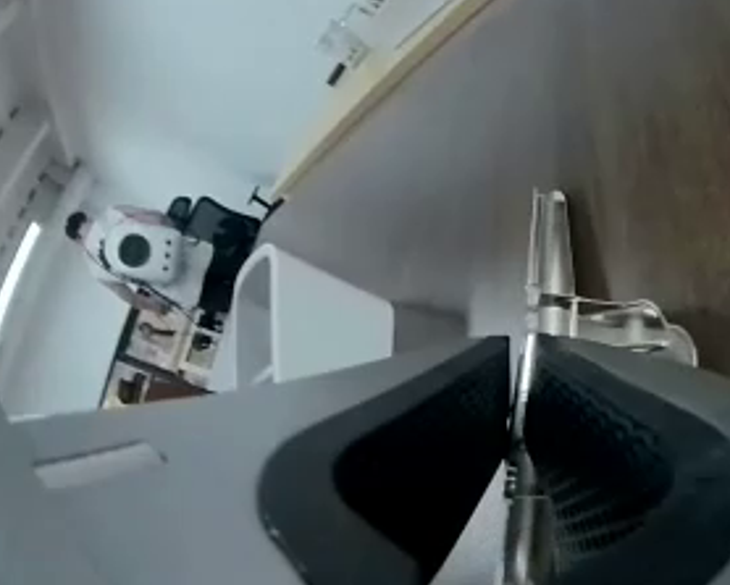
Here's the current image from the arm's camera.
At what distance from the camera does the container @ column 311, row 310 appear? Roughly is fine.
It's 250 millimeters away.

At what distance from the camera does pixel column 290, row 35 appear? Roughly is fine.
It's 1799 millimeters away.

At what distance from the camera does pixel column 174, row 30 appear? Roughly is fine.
It's 2012 millimeters away.

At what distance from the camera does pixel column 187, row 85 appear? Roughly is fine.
It's 2473 millimeters away.

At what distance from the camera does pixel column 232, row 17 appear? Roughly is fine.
It's 1793 millimeters away.

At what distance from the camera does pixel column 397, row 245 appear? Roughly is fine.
It's 312 millimeters away.

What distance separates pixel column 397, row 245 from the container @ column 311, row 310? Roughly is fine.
It comes to 94 millimeters.

